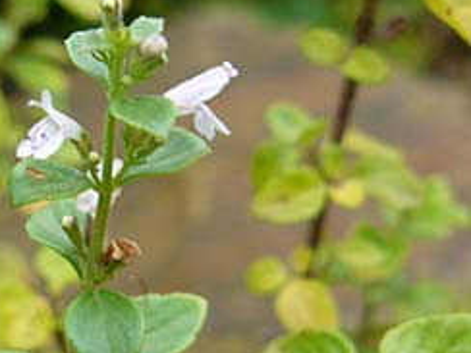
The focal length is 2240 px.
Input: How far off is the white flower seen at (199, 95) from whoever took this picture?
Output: roughly 35.1 centimetres
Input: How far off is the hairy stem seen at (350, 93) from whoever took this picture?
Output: roughly 44.4 centimetres
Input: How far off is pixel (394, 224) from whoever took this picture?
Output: roughly 49.2 centimetres
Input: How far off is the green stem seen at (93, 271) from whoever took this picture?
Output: roughly 35.8 centimetres
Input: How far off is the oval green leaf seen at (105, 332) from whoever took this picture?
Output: roughly 35.0 centimetres
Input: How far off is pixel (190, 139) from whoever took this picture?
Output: roughly 35.4 centimetres
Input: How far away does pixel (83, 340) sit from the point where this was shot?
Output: roughly 34.9 centimetres
